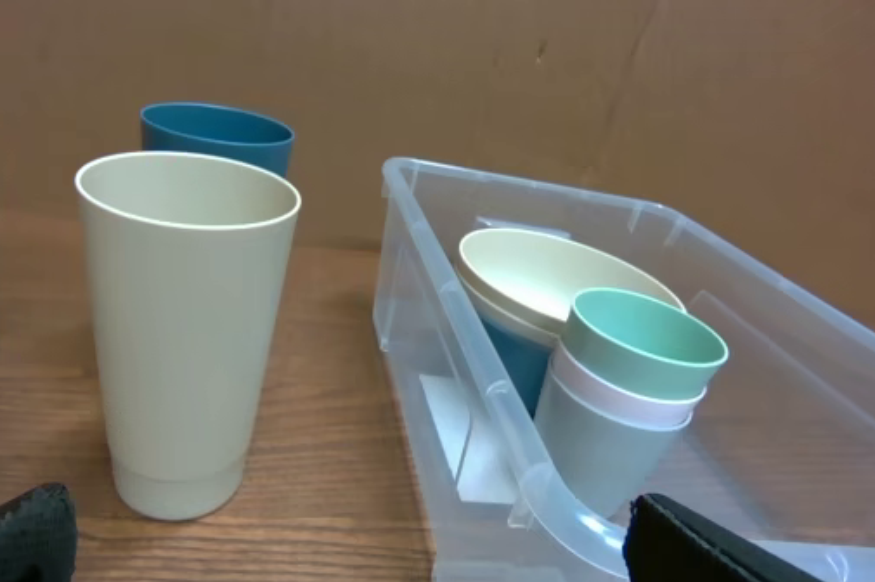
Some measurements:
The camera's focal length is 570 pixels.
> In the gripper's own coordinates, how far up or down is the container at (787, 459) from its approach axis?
Shift 171 millimeters down.
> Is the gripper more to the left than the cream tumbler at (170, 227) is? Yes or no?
no
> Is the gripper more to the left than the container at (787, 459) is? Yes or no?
yes
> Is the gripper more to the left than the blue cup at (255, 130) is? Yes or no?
no
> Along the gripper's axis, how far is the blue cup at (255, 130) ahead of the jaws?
It's 296 millimeters.
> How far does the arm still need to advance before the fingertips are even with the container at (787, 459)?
Estimated 212 millimeters.
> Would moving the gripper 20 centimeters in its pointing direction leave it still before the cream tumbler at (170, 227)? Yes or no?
no
